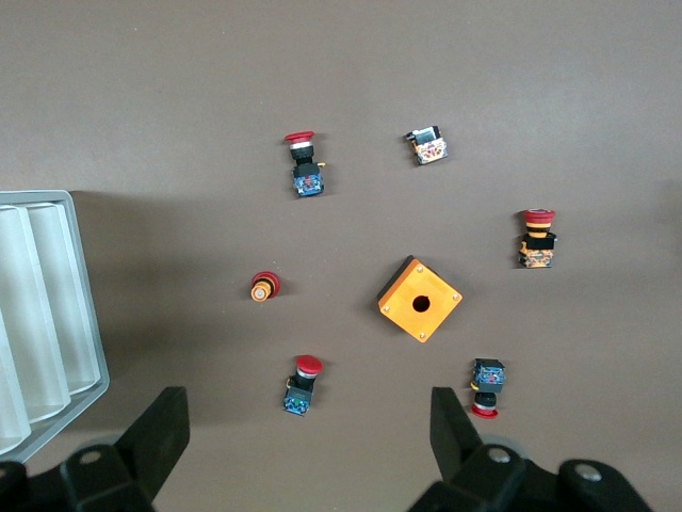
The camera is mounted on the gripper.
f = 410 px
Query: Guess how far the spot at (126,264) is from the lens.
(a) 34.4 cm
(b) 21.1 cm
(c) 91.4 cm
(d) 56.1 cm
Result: d
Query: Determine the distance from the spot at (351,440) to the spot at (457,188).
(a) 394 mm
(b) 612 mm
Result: a
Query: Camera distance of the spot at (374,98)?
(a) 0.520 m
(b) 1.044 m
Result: a
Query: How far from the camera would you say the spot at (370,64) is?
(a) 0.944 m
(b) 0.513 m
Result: b
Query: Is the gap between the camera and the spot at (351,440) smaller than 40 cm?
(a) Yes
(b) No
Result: b
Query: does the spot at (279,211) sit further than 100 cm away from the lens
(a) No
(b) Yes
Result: a
